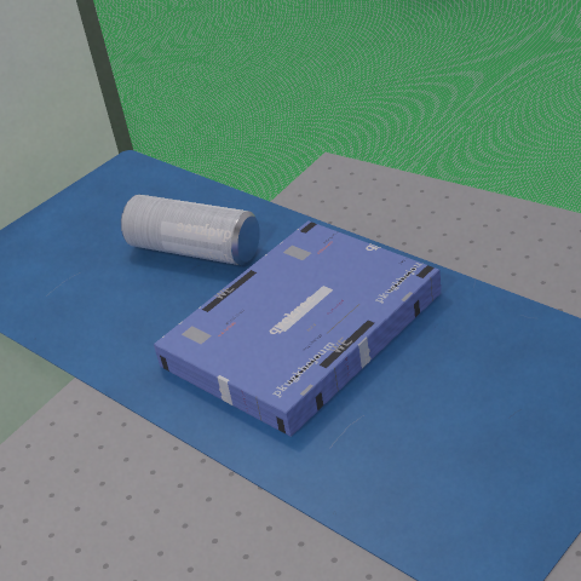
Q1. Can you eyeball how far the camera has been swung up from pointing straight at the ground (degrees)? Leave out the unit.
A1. 52

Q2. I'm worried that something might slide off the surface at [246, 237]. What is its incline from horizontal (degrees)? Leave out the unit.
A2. 90

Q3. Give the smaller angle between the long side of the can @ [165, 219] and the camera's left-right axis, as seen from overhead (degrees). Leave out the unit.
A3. 25

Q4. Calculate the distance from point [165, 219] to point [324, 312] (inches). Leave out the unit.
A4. 8

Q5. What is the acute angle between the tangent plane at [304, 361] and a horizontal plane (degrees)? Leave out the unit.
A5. 0

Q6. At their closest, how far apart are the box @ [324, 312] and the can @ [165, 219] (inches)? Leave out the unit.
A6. 1

